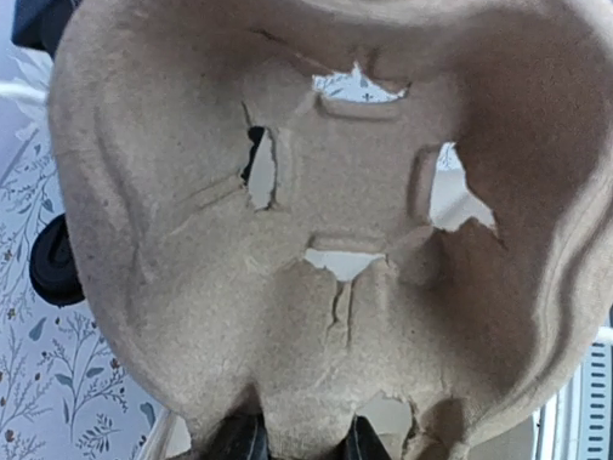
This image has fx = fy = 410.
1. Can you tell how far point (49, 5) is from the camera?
8.4 cm.
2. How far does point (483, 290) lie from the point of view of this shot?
8.6 cm.
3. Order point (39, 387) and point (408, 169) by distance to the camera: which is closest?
Point (408, 169).
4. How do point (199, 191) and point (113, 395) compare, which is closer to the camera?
Point (199, 191).
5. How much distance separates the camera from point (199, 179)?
8.6 cm.
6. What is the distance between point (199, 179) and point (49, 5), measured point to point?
6.6 cm.
